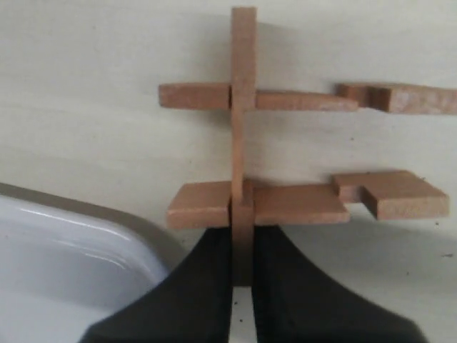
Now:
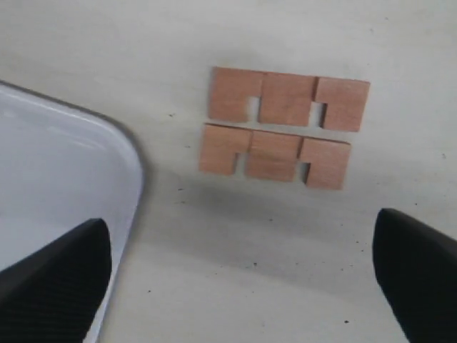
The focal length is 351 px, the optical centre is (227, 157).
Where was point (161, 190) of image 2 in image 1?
hidden
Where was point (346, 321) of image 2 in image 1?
out of view
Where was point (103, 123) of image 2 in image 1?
[118, 227]
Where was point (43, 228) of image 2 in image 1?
out of view
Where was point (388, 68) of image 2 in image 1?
out of view
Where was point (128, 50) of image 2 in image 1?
[144, 118]
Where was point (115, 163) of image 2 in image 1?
[139, 276]
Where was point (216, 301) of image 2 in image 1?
out of view
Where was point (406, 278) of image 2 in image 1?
on the gripper
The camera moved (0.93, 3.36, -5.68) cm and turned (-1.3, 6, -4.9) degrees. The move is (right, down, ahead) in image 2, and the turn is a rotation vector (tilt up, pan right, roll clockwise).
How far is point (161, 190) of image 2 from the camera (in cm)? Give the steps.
In image 1: hidden, so can't triangulate
Depth by eye ≈ 18.8 cm
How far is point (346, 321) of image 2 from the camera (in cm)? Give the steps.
In image 1: out of view, so can't triangulate
Depth by eye ≈ 20.7 cm
